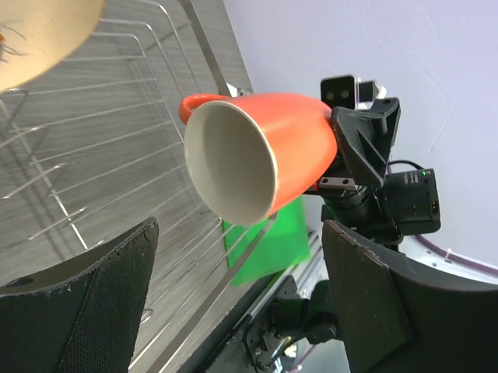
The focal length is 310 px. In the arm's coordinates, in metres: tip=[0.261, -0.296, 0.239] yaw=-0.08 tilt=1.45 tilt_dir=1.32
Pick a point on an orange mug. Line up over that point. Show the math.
Orange mug: at (239, 145)
Spot straight below the gripper: (38, 279)
Offset right in the picture ≈ 0.018 m
Offset up in the picture ≈ 0.066 m
Picture right, in the arm's axes = (cos(yaw), sin(yaw)) = (cos(-0.08), sin(-0.08)) = (0.997, -0.080)
Picture up, in the arm's axes = (-sin(yaw), cos(yaw)) = (0.080, 0.997)
Move = offset right × picture right + offset up × picture up = 0.018 × (0.997, -0.080) + 0.066 × (0.080, 0.997) = (0.023, 0.064) m
New position = tip + move = (0.261, -0.296) + (0.023, 0.064) = (0.284, -0.232) m
Distance to move = √(0.023² + 0.064²) = 0.068 m
Lined up to begin with (within 0.02 m)? 0.068 ≥ 0.02, so no
